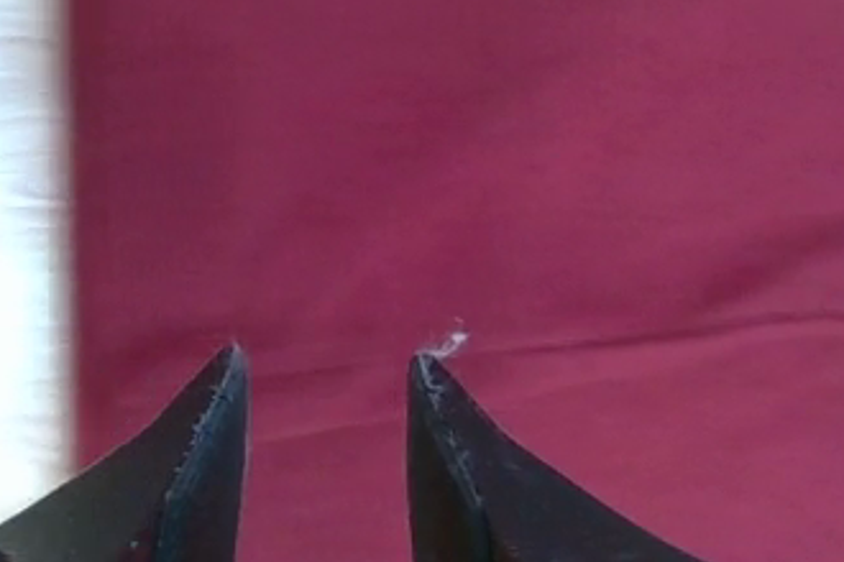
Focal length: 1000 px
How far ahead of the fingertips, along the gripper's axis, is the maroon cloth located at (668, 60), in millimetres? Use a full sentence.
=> Depth-wise, along the approach, the maroon cloth located at (668, 60) lies in front of the fingers by 88 mm.
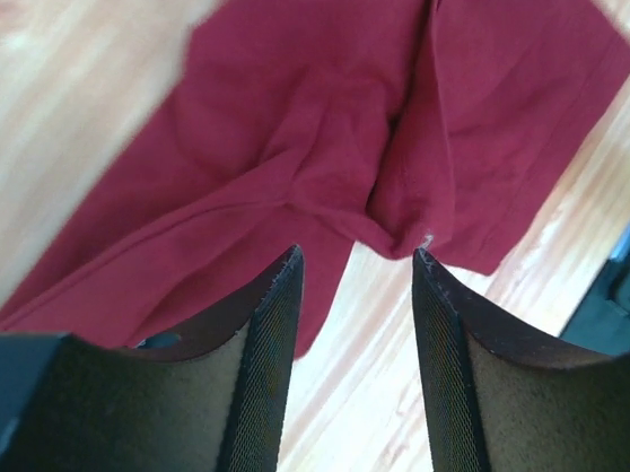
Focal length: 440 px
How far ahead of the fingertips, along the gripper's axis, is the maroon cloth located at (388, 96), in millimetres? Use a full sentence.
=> Depth-wise, along the approach, the maroon cloth located at (388, 96) lies in front of the fingers by 90 mm.
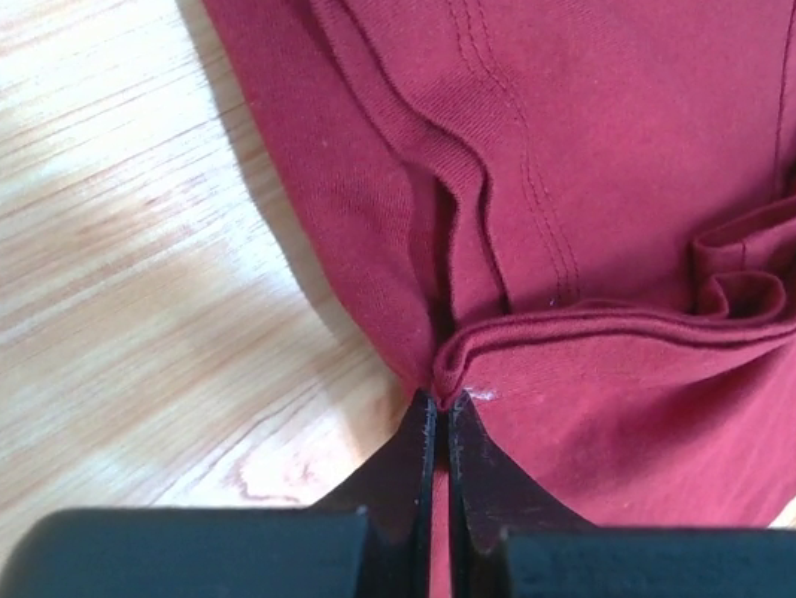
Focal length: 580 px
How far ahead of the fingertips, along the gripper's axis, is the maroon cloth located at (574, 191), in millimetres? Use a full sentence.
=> Depth-wise, along the approach, the maroon cloth located at (574, 191) lies in front of the fingers by 50 mm.
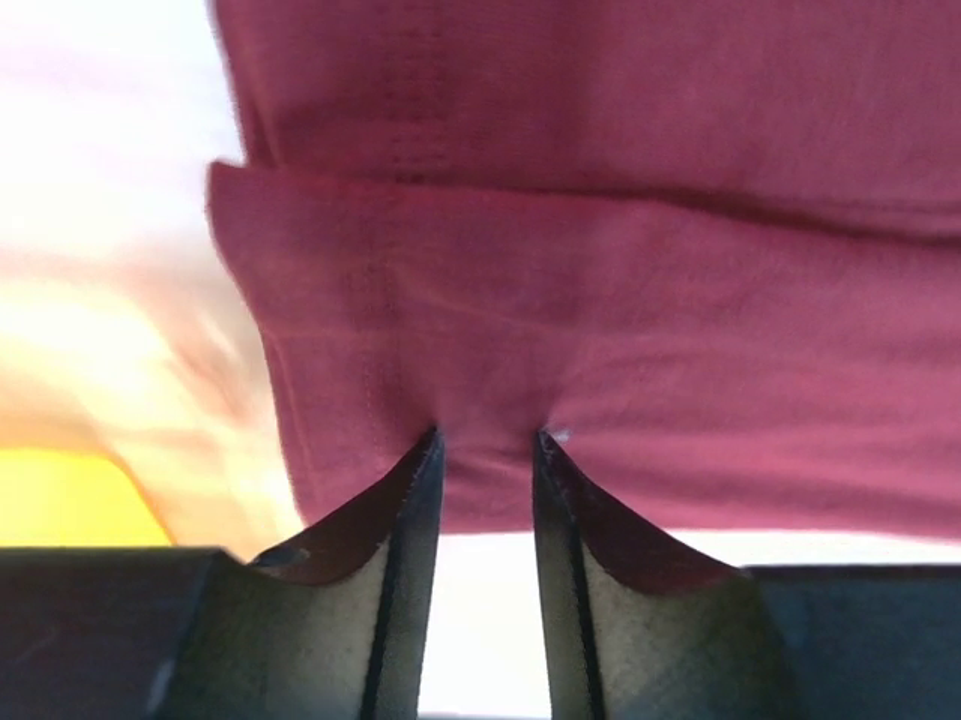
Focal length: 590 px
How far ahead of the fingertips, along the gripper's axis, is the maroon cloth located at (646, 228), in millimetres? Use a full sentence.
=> Depth-wise, along the approach, the maroon cloth located at (646, 228) lies in front of the fingers by 6 mm.
